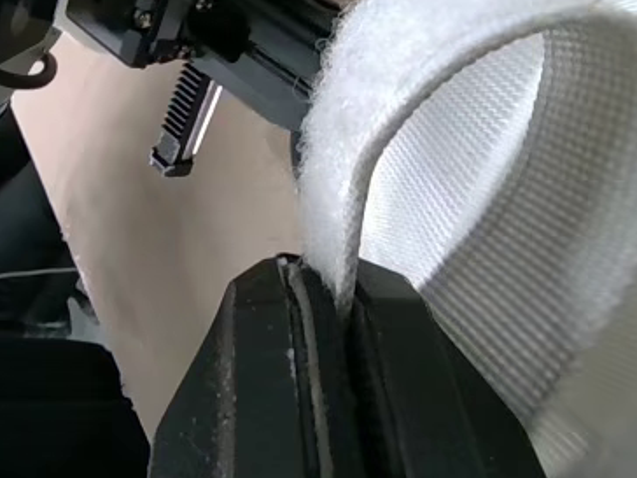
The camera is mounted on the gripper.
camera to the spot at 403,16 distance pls Close to 76 mm.
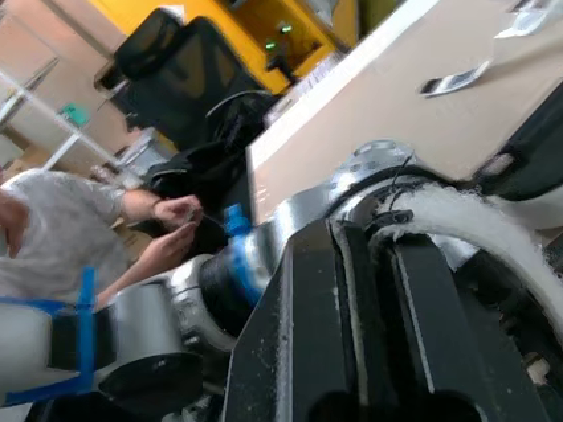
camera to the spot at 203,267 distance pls Close to 326 mm.
